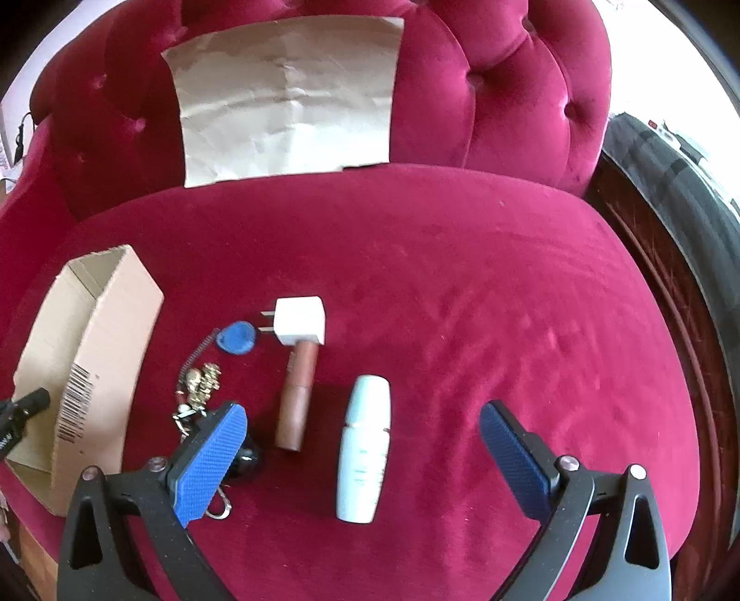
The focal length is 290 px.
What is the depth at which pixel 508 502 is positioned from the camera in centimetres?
14.3

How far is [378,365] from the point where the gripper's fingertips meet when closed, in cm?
6.7

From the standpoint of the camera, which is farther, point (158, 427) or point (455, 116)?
point (455, 116)

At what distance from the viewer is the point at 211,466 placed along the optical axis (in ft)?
0.252

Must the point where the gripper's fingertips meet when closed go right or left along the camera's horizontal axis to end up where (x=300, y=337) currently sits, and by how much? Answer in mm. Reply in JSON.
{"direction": "left", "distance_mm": 44}

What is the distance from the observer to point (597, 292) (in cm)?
23.6

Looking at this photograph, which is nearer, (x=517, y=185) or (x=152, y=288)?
(x=152, y=288)

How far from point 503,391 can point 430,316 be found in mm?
80

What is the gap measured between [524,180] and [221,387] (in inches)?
18.93

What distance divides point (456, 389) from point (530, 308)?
10.7cm

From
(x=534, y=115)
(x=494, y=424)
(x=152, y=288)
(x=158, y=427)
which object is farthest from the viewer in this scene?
(x=534, y=115)

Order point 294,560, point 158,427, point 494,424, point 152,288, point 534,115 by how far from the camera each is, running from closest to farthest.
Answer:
point 494,424
point 294,560
point 158,427
point 152,288
point 534,115

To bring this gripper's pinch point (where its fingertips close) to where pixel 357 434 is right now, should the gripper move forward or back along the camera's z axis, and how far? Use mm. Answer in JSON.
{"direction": "forward", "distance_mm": 21}

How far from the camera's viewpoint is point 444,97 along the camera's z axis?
291mm

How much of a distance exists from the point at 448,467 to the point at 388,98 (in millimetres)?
413

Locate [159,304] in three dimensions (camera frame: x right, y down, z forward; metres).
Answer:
(-0.188, -0.015, 0.211)

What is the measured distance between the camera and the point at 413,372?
0.632 feet

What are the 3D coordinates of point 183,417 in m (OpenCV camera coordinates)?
(-0.130, 0.069, 0.166)

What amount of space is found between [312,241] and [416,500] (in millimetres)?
231

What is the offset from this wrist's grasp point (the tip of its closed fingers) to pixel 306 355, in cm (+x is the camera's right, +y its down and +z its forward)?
(-3.9, -1.4, 5.3)

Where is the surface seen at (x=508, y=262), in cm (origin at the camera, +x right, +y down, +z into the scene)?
(14.0, -5.7, 24.9)

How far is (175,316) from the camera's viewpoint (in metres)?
0.212

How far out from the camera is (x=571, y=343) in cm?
20.5

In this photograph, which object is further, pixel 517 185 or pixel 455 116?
pixel 517 185

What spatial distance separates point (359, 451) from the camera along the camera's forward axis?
14.4cm

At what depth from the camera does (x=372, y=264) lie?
0.243 metres

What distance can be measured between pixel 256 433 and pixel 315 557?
9.1 centimetres
